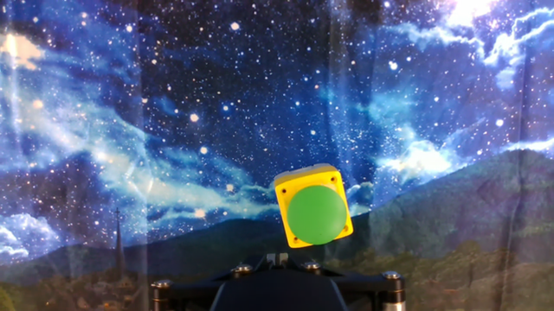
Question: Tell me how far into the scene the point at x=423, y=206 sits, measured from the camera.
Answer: I'd say 46.1 cm.

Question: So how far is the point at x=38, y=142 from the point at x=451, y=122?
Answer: Approximately 46.4 cm.

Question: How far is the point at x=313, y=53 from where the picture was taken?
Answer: About 43.0 cm.

